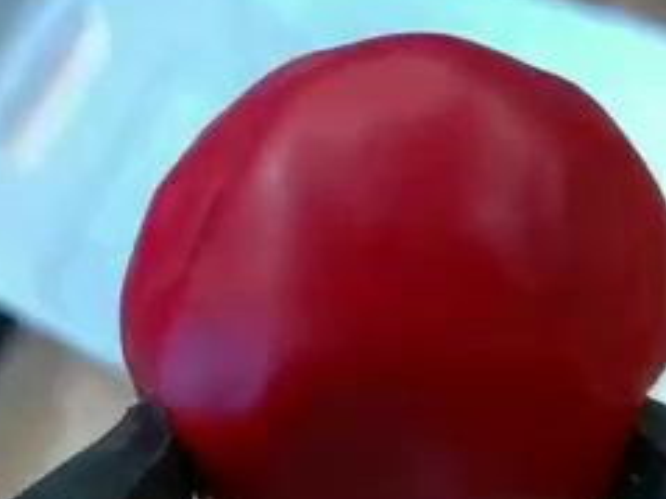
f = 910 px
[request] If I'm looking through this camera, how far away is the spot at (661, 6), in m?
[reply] 0.336 meters
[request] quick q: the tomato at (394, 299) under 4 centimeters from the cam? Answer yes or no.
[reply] no
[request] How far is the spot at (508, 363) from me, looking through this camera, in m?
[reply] 0.081 meters
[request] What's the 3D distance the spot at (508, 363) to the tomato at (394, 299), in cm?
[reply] 1.2 centimeters
